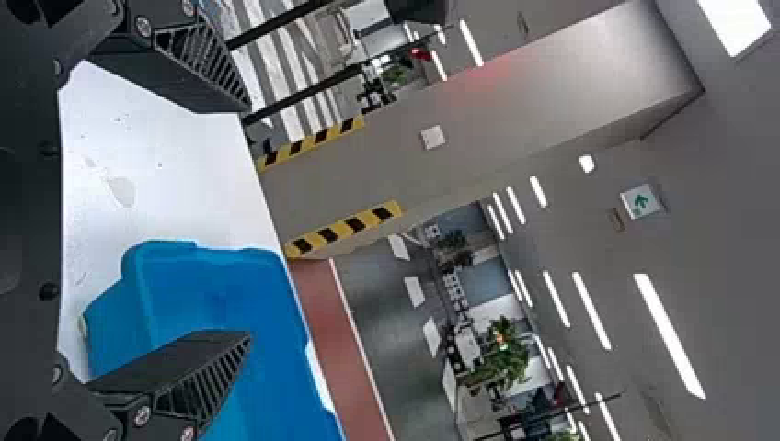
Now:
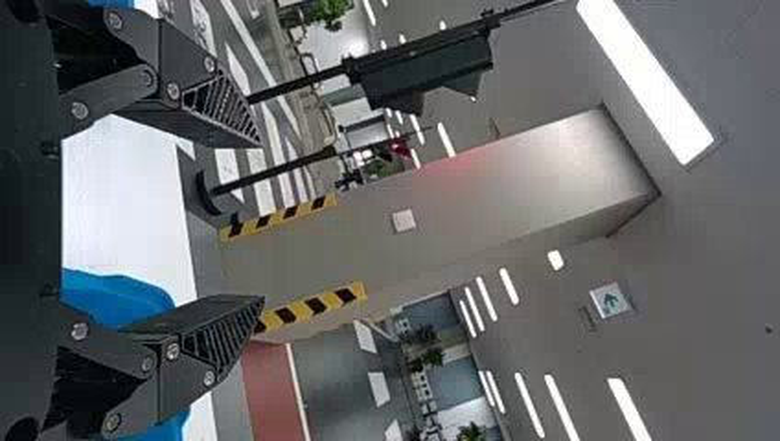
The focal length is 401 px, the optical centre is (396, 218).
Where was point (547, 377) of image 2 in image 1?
[574, 274]
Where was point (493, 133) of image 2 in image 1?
[522, 30]
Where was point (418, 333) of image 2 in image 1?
[448, 238]
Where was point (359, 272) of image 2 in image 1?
[393, 189]
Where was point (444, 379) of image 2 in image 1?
[474, 279]
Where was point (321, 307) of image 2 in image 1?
[360, 226]
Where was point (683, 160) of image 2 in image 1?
[732, 52]
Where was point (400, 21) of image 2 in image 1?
out of view
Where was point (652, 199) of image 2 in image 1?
[693, 97]
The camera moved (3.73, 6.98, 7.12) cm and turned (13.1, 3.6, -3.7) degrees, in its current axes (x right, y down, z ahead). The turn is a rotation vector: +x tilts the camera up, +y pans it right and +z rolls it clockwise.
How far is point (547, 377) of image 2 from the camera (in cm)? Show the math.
Same point in image 1: (574, 274)
Lens distortion: small
Without the rotation = (574, 274) rotated by (-13.1, -3.6, 3.7) degrees = (548, 381)
Disparity in y = 381 - 377 = 4 px, too small to triangulate
Depth by eye ≈ 600.9 cm
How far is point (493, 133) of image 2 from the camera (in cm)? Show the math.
Same point in image 1: (522, 30)
Lens distortion: small
Without the rotation = (522, 30) rotated by (-13.1, -3.6, 3.7) degrees = (495, 142)
Disparity in y = 142 - 133 = 9 px, too small to triangulate
Depth by eye ≈ 488.7 cm
